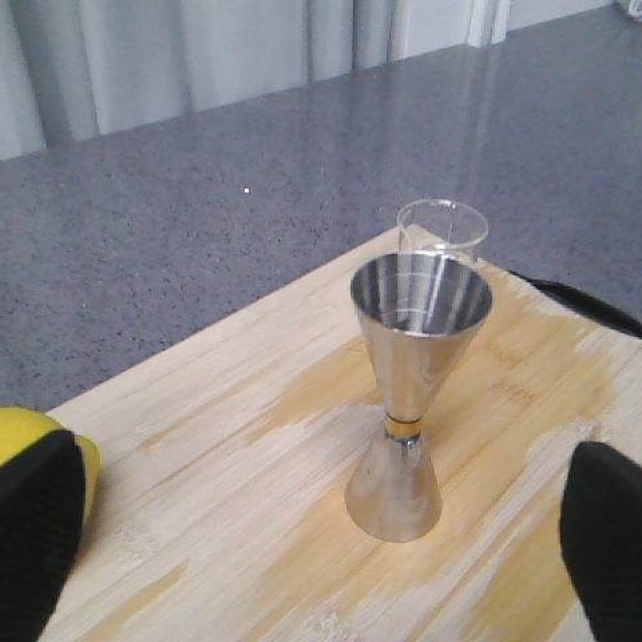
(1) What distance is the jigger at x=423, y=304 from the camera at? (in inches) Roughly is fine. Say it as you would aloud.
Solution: Nine inches.
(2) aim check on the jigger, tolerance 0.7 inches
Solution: No.
